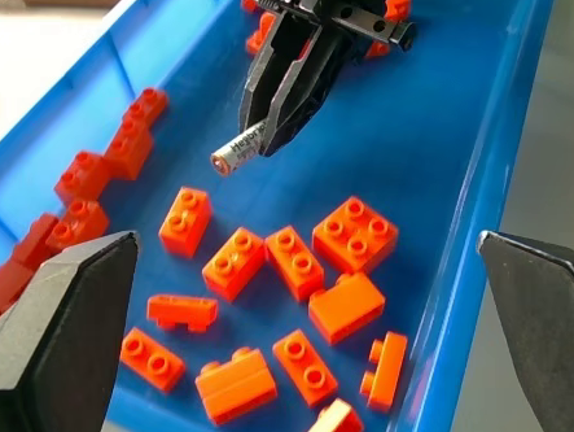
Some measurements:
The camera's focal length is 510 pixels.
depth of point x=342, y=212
24.1 cm

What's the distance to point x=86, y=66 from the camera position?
26.1 cm

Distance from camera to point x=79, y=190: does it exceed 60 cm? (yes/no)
no

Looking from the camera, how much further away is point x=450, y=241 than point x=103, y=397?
17.0 cm

